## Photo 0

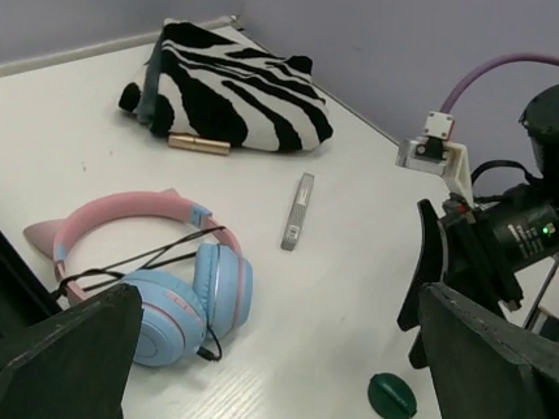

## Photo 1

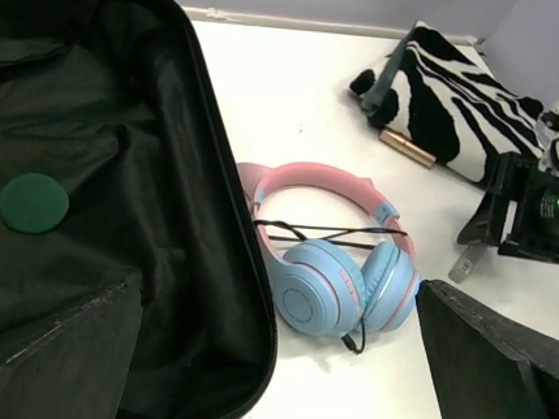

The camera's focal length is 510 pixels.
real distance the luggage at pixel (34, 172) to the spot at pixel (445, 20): 0.735 meters
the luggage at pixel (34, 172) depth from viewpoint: 0.436 meters
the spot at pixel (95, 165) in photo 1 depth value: 0.449 meters
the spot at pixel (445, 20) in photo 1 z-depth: 0.890 meters
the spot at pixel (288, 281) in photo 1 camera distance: 0.436 meters
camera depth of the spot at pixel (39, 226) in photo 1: 0.409 meters
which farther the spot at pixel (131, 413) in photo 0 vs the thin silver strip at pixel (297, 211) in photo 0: the thin silver strip at pixel (297, 211) in photo 0
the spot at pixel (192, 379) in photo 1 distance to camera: 0.377 meters
